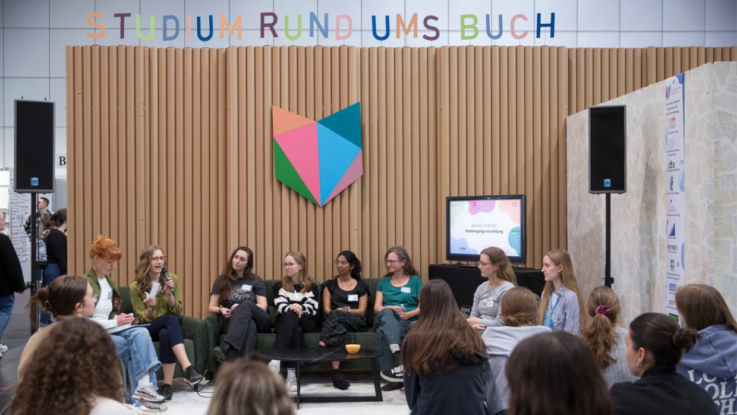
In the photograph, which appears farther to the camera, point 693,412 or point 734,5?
point 734,5

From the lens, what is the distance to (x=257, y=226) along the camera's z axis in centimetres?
639

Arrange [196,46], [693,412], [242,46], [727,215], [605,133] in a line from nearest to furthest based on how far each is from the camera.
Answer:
[693,412] < [727,215] < [605,133] < [242,46] < [196,46]

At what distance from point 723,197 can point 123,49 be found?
17.9ft

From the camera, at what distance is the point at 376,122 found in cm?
644

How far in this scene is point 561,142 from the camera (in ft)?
20.9

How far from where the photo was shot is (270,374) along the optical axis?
130 centimetres

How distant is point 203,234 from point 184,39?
474cm

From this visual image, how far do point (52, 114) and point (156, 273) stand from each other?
156 centimetres

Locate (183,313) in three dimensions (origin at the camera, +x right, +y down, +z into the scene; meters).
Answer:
(-1.86, 1.07, 6.38)

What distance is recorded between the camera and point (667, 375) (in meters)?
2.03

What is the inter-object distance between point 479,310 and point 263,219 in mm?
2507

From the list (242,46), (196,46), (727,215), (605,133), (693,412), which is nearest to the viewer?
(693,412)

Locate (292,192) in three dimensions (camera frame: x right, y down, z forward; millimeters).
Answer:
(-766, -153, 6406)

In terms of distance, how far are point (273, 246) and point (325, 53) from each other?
6.63ft

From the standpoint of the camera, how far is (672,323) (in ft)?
6.88

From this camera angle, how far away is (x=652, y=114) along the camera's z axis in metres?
4.94

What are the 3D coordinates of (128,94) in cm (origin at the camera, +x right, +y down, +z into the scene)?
(-240, -113, 634)

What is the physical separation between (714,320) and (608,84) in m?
4.34

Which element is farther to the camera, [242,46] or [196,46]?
[196,46]

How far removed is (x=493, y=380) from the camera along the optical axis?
307 cm

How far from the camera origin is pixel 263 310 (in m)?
5.54
